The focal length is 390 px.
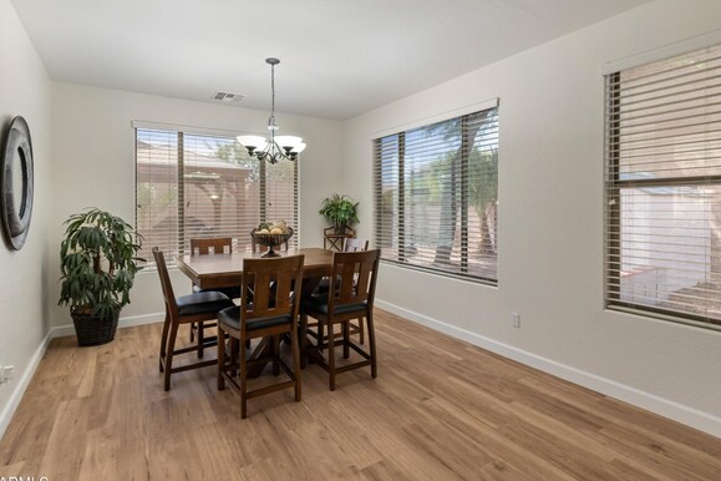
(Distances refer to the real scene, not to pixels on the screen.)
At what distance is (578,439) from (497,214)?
6.29 ft

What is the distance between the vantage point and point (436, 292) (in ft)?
13.9

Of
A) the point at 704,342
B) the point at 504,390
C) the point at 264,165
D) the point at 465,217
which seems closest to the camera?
the point at 704,342

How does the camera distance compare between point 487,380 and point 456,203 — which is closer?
point 487,380

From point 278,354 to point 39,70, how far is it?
10.5 ft

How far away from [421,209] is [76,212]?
372cm

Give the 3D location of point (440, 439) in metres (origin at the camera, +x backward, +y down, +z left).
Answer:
(-2.23, 1.13, -0.45)

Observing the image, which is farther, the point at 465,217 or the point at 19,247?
the point at 465,217

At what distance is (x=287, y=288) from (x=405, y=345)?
168 cm

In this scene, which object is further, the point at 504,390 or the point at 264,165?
the point at 264,165

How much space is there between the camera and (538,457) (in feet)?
6.80

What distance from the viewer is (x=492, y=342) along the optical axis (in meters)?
3.61

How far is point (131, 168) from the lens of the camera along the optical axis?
172 inches

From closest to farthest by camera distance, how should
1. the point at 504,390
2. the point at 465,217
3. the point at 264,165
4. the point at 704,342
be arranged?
the point at 704,342
the point at 504,390
the point at 465,217
the point at 264,165

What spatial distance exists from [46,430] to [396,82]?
3971 millimetres

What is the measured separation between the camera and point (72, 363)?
3.32 m

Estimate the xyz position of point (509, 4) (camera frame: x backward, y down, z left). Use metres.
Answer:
(-2.57, -1.54, -0.98)

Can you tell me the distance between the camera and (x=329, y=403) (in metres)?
2.65

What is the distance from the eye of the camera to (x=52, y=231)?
3.95m

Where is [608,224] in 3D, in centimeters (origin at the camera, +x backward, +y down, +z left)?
(-279, -11, -176)

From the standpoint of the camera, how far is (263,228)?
3.40 metres

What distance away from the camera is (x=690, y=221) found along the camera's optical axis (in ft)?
8.02

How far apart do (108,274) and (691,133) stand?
4735 millimetres
